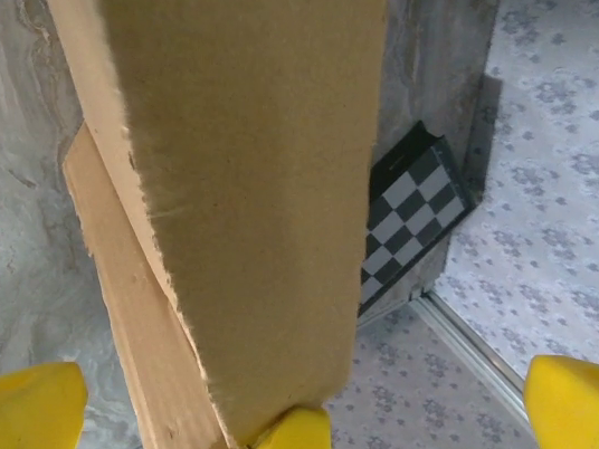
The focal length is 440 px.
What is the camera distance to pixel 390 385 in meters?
0.768

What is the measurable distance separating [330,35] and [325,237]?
0.174 feet

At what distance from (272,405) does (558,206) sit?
1.627ft

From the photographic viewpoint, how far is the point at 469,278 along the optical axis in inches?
29.22

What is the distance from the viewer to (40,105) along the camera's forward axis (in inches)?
12.45

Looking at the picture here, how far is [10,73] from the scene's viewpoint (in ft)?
0.967

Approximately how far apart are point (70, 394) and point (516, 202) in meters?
0.595

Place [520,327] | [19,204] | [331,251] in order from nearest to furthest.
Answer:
1. [331,251]
2. [19,204]
3. [520,327]

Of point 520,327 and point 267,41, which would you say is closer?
point 267,41

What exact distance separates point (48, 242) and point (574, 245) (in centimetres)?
56.8

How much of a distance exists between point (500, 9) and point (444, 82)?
0.095 metres

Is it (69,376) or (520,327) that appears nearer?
(69,376)

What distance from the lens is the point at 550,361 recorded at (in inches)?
3.35

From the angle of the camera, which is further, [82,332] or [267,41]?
[82,332]

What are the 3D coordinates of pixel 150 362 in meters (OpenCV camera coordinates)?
(-0.065, 0.060, 0.192)

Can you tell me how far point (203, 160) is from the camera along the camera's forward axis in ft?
0.276

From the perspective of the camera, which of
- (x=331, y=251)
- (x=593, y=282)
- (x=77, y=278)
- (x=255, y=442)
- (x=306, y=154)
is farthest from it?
(x=593, y=282)

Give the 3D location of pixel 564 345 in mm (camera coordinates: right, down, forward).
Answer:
(361, 165, 598)

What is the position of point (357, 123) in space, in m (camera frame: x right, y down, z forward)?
(0.013, -0.023, 0.099)

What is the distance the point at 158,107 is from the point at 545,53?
505 mm

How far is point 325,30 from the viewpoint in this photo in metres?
0.082

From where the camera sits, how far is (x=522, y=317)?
2.159ft

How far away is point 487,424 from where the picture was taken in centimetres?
70.3
